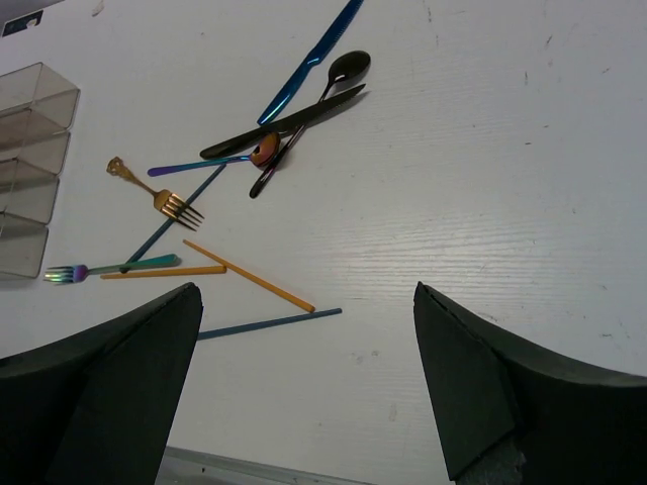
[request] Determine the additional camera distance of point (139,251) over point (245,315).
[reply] 7.5 cm
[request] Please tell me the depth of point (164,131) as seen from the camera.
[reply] 53.1 cm
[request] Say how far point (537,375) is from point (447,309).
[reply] 4.7 cm
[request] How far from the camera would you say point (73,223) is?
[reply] 55.2 cm
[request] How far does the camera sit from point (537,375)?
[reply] 6.7 cm
